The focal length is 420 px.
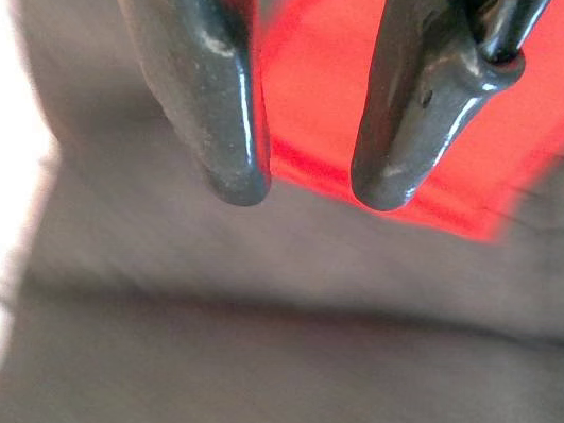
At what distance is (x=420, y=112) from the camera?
62 mm

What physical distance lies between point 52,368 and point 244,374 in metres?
0.173

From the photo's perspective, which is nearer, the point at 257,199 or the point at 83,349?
the point at 257,199

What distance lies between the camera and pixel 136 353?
0.400 m

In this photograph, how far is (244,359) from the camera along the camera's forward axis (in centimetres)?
42.9

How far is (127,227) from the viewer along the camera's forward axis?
43.4 cm

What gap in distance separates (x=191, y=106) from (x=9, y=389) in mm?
421

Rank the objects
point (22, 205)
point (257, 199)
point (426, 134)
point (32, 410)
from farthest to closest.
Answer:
point (22, 205)
point (32, 410)
point (257, 199)
point (426, 134)

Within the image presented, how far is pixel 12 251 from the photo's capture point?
1.390ft

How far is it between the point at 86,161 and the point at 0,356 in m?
0.197

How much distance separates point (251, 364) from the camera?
16.86 inches

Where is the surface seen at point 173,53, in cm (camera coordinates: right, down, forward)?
(-1.4, -2.0, 5.6)

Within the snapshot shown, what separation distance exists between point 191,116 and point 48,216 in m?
0.431

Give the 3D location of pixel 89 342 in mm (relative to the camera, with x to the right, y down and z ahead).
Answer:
(-177, 121, 396)

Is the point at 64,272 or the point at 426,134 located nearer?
the point at 426,134

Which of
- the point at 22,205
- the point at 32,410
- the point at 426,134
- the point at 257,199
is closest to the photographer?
the point at 426,134

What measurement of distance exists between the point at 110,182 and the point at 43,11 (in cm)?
16.2

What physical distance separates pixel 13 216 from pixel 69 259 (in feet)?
0.228

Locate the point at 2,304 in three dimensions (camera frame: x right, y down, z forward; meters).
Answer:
(-0.262, 0.088, 0.408)

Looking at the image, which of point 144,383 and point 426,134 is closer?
point 426,134

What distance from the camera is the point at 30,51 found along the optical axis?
438 millimetres

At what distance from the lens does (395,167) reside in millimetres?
76

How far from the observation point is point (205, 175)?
8.4 centimetres
